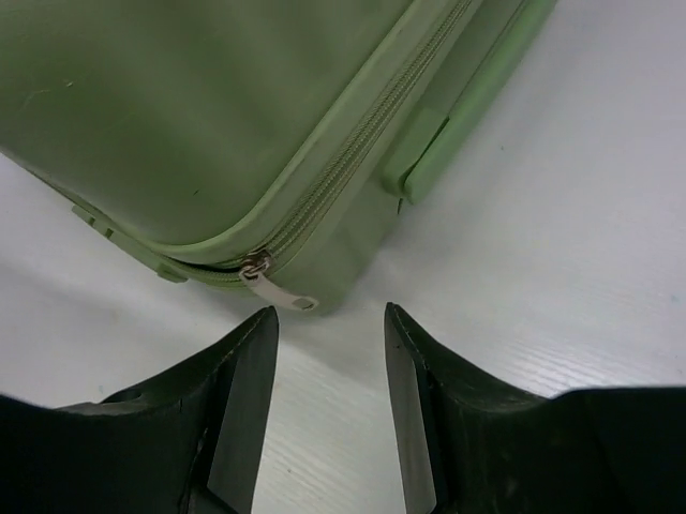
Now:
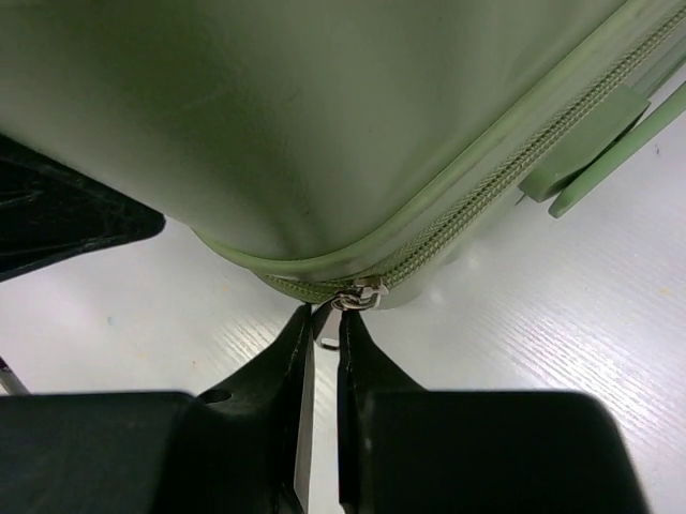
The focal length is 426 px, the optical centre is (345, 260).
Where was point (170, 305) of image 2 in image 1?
[168, 347]
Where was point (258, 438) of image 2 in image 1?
on the gripper
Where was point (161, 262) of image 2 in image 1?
[156, 314]
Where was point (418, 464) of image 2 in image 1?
on the gripper
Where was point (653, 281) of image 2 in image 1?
[544, 237]
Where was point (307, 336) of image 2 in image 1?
on the gripper
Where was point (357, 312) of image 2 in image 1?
on the gripper
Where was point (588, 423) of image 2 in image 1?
on the gripper
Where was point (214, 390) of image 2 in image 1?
on the gripper
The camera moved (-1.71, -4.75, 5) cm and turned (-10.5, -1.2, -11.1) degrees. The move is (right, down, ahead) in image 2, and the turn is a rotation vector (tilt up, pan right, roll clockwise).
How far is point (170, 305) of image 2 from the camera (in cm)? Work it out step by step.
Match in image 1: (168, 347)
Lens distortion: small
Corrected for the turn = (168, 347) rotated by (10.5, 1.2, 11.1) degrees = (175, 234)
Parallax in y = 234 − 305 = -71 px
Pixels from centre = 234 − 260 = -26 px
Depth = (focal length × move down − pixels from centre × move ahead) / parallax = (426 × (-4.75) − (-26) × 5) / (-71) = (-2023.5 − (-130)) / (-71) = -1893.5 / (-71) = 26.7 cm
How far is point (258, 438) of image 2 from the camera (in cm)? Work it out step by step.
Match in image 1: it moves with the camera, so can't triangulate
Depth by eye ≈ 5.4 cm
